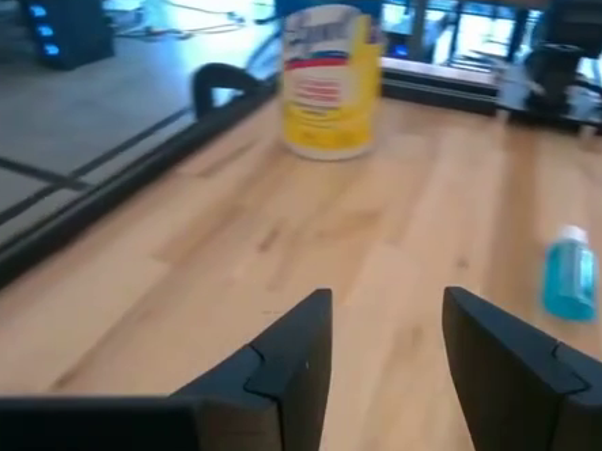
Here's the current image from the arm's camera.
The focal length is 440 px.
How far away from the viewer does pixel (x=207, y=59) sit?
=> Depth: 3.619 meters.
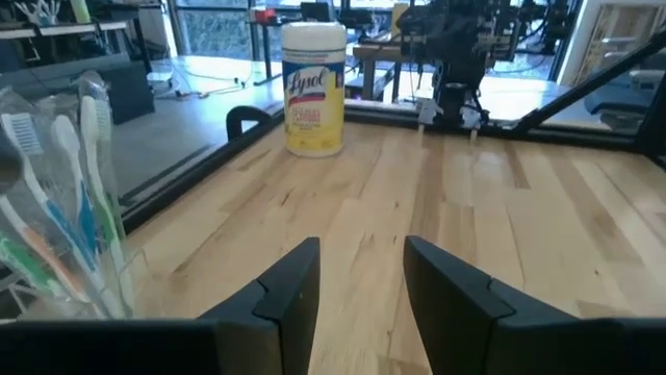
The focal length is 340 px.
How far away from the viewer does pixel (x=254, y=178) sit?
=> Depth: 0.534 meters.
